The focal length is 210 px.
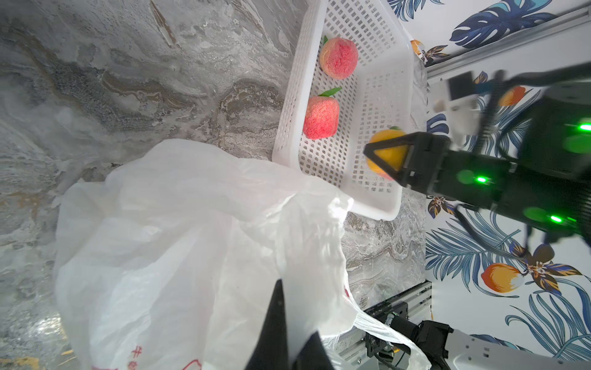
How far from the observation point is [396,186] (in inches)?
14.92

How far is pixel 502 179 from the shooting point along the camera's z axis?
20.9cm

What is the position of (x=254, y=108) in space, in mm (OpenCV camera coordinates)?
(-55, -96, 315)

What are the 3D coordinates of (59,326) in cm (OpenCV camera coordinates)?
(-21.1, 13.0, 18.9)

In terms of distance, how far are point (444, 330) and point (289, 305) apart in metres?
0.559

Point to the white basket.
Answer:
(288, 105)

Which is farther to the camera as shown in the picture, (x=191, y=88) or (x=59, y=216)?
(x=191, y=88)

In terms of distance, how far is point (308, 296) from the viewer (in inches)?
3.28

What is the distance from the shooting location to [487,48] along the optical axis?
0.684m

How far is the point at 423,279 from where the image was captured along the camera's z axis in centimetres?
69.7

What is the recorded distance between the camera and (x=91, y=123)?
0.205 metres

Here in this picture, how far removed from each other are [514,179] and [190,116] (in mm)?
359

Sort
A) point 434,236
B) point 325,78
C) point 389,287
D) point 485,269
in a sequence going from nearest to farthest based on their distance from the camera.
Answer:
point 325,78 < point 389,287 < point 485,269 < point 434,236

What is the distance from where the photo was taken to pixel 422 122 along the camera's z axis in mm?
739

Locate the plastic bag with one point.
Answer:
(179, 240)

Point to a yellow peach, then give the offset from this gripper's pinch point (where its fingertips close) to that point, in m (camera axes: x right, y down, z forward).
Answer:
(386,153), offset (0.129, -0.078, 0.185)

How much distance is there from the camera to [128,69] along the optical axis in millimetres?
224

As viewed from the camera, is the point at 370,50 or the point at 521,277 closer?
the point at 370,50

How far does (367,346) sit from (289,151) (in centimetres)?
47.7

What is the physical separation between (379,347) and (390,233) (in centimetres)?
25.3
